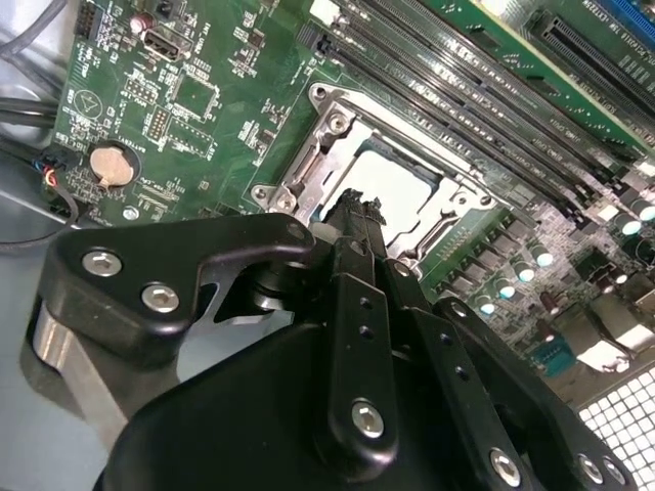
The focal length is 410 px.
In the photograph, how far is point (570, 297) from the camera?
22.8cm

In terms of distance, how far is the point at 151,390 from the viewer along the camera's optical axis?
6.6cm

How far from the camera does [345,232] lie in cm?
13.5

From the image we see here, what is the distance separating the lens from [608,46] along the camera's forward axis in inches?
6.21

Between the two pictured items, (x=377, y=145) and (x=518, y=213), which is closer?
(x=377, y=145)

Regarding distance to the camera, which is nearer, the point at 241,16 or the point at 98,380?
the point at 98,380

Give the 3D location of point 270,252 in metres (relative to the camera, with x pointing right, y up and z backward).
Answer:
(-0.014, -0.002, -0.100)

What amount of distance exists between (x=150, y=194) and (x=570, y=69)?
0.195 m

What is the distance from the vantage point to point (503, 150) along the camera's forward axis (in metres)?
0.183

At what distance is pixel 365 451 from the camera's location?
0.190 ft

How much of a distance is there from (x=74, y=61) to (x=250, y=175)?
0.282 ft

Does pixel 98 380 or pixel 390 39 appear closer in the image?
pixel 98 380

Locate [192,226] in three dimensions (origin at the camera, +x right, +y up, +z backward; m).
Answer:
(-0.030, 0.004, -0.091)

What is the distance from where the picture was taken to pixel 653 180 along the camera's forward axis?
0.188 metres

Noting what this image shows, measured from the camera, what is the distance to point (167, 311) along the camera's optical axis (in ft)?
0.224

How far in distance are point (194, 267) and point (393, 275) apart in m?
0.060

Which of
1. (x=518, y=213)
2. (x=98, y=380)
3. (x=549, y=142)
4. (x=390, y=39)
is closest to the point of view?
(x=98, y=380)

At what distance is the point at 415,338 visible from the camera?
9.3 cm

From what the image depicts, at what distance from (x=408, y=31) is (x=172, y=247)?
4.96 inches

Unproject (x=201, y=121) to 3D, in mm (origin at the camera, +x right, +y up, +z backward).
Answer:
(-55, 55, -180)

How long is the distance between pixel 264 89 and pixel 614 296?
0.693 feet

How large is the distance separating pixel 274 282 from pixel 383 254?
4.1cm

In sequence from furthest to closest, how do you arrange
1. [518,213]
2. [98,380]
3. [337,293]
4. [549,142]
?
[518,213], [549,142], [337,293], [98,380]
